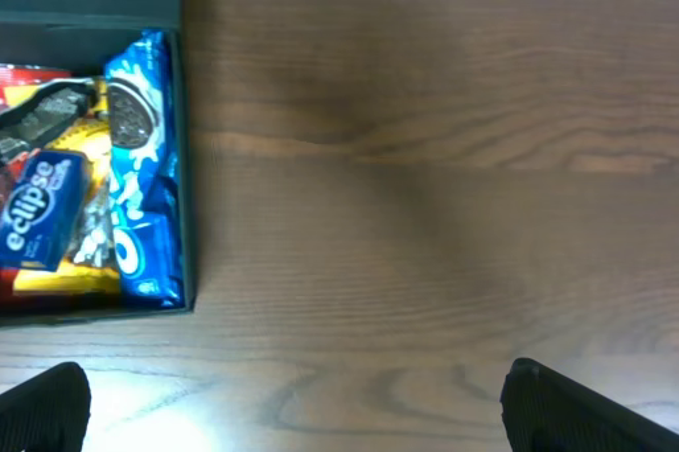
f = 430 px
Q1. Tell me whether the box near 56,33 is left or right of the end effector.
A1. Left.

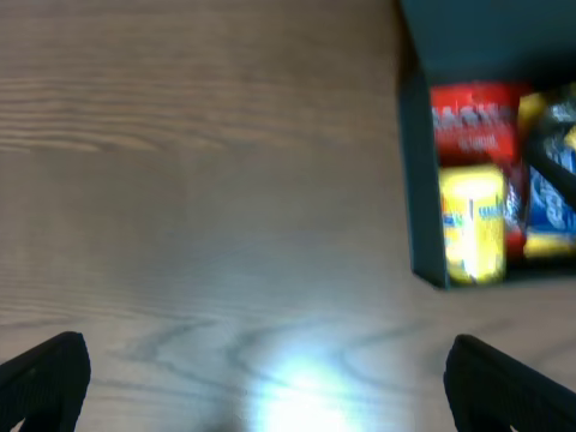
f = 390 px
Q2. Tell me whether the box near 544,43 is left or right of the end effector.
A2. Right.

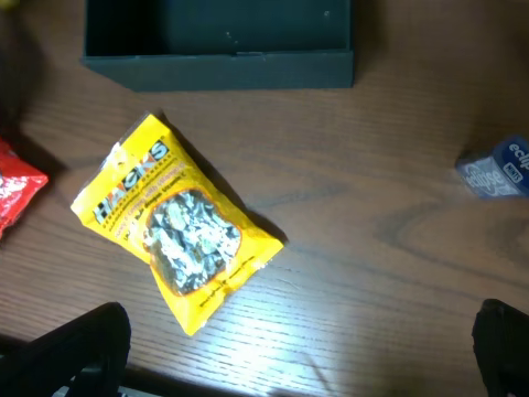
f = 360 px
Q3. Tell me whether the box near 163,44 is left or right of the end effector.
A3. Left.

